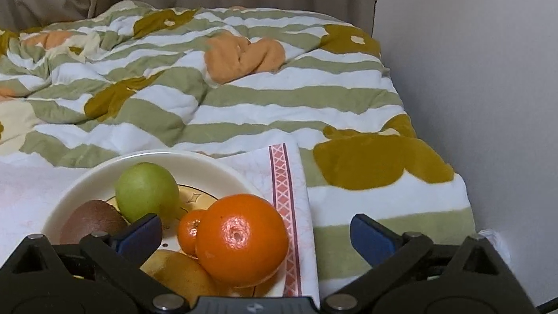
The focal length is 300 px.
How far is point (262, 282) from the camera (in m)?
0.17
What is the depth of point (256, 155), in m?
0.31
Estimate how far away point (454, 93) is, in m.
0.63
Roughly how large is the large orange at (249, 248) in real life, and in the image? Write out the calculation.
Real size ≈ 5.7 cm
Opposite edges: (208, 207), (274, 273)
Size in pixels = √((274 - 208)² + (273 - 207)²) = 93 px
